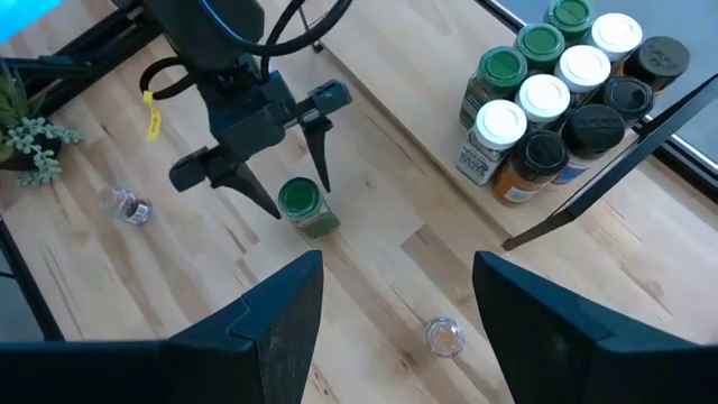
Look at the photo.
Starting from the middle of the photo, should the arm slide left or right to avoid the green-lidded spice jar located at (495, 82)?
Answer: left
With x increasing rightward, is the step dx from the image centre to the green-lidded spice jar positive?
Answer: yes
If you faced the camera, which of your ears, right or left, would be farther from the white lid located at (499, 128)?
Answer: right
